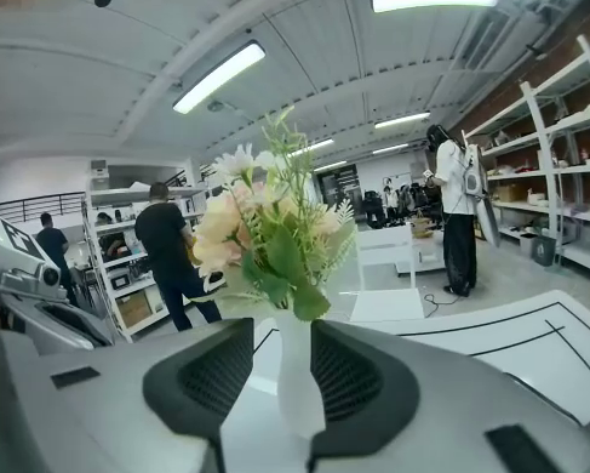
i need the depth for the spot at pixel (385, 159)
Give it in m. 4.76 metres.
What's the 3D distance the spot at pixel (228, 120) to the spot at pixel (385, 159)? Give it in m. 4.28 metres.
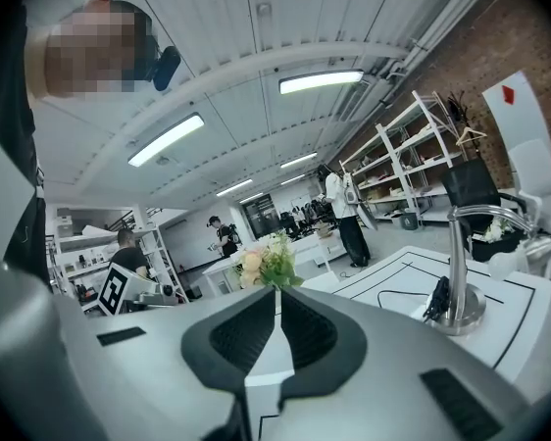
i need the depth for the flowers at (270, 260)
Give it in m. 0.29 metres.
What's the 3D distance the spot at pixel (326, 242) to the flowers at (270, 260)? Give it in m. 2.51 metres.
